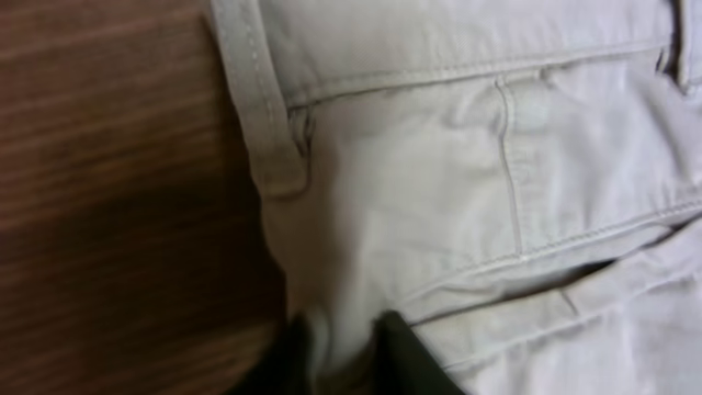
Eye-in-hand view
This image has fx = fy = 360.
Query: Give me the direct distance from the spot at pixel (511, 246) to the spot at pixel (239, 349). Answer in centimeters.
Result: They're about 9 cm apart.
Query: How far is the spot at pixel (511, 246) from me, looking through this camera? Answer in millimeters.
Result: About 112 mm.
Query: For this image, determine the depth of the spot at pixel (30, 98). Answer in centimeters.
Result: Somewhere near 10 cm.
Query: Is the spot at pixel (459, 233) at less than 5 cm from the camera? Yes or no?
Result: No.
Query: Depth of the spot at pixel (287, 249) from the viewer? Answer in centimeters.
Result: 10 cm from the camera.
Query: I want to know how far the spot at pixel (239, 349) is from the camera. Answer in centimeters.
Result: That's 11 cm.
